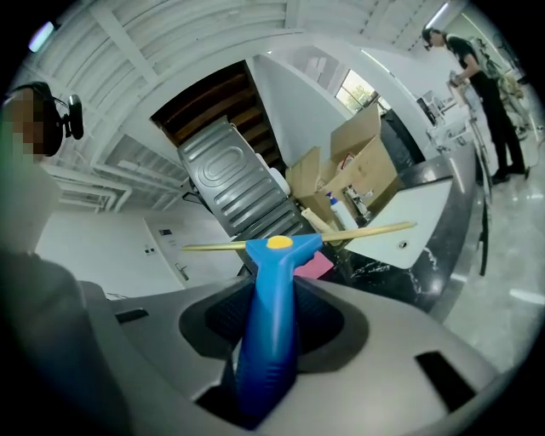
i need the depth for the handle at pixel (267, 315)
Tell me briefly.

The depth of the handle at pixel (267, 315) is 8 cm.

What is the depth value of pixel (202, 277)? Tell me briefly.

Pixel (202, 277) has a depth from the camera of 215 cm.

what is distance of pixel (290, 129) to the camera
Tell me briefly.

Pixel (290, 129) has a depth from the camera of 155 cm.

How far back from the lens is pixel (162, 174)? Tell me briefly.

The image puts pixel (162, 174) at a depth of 152 cm.

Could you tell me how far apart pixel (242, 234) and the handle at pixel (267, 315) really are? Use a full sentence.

The segment joining pixel (242, 234) and the handle at pixel (267, 315) has a length of 75 cm.

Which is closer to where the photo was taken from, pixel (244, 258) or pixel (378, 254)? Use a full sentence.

Checking pixel (244, 258) against pixel (378, 254), the one with less depth is pixel (378, 254).

